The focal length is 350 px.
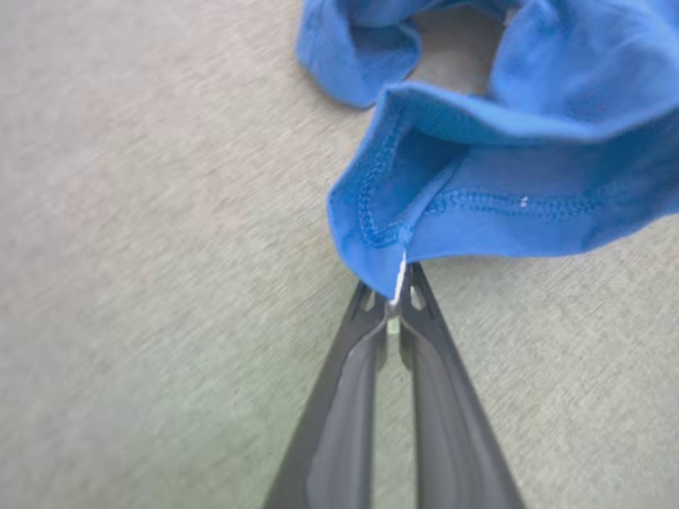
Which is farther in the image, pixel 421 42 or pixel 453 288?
pixel 421 42

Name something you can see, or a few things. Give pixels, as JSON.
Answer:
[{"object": "garment", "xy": [529, 142]}]

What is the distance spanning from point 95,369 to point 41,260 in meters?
0.04

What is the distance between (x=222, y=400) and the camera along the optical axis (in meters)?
0.12

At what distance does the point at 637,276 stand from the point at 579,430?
0.225ft

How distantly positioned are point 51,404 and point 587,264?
0.653ft

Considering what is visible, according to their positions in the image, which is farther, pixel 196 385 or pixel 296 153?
pixel 296 153

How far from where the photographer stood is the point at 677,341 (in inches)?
4.93

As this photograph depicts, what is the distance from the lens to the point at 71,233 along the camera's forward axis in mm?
130

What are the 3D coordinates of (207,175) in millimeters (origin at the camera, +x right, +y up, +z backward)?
(-50, 31, -136)

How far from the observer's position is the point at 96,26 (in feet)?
0.52

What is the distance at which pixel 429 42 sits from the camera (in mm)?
153

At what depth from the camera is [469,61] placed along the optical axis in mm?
151

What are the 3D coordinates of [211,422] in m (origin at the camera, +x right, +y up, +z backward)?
(-0.041, -0.054, -0.116)

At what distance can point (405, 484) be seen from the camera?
0.11 metres

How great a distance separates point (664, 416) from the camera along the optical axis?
11.9cm

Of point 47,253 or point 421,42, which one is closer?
point 47,253

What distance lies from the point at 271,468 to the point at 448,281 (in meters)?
0.09
